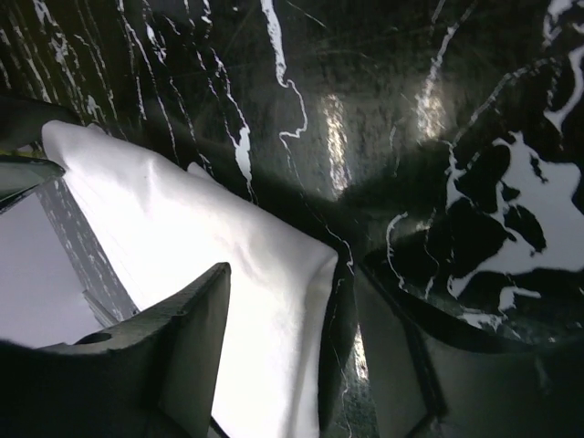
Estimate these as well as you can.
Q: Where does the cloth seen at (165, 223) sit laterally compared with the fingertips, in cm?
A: Centering the tool tip on the cloth seen at (165, 223) calls for a sideways translation of 7.1 centimeters to the left.
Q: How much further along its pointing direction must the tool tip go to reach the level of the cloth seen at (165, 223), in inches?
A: Looking down the gripper's axis, the fingertips are behind the cloth seen at (165, 223) by 1.9 inches.
